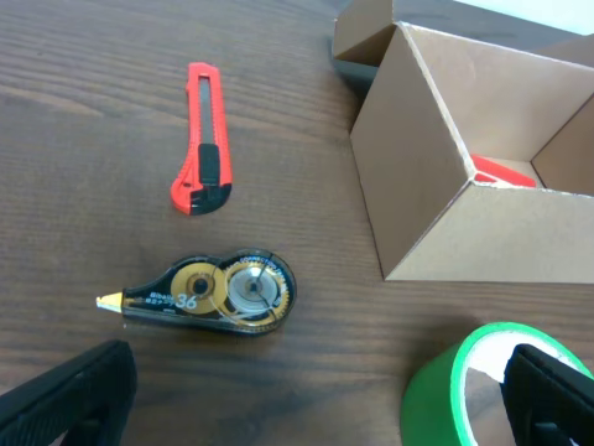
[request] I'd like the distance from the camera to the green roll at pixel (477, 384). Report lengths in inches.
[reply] 9.7
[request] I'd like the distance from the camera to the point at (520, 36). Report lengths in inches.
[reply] 24.3
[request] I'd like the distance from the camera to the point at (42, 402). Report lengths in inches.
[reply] 2.7
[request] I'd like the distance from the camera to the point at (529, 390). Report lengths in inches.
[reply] 3.3
